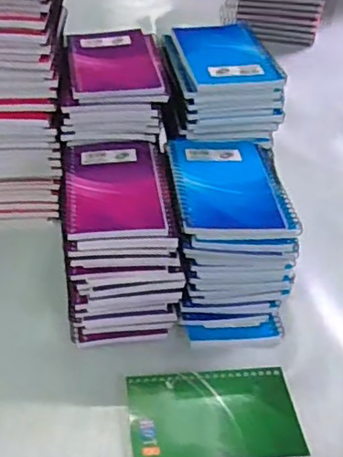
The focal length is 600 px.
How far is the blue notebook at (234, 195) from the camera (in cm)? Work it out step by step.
Endpoints: (167, 143), (300, 232)
Physical span ≈ 13.9 cm
Span in the image = sqrt((300 - 167)^2 + (232 - 143)^2) = 160 px
Depth = focal length * physical span / span in the image = 600 * 13.9 / 160 = 52.1 cm
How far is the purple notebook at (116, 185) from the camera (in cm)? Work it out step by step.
Endpoints: (63, 198), (168, 198)
Physical span ≈ 9.2 cm
Span in the image = 168 - 63 = 105 px
Depth = focal length * physical span / span in the image = 600 * 9.2 / 105 = 52.6 cm
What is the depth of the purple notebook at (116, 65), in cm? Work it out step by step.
Endpoints: (68, 67), (162, 67)
Physical span ≈ 9.2 cm
Span in the image = 162 - 68 = 94 px
Depth = focal length * physical span / span in the image = 600 * 9.2 / 94 = 58.7 cm
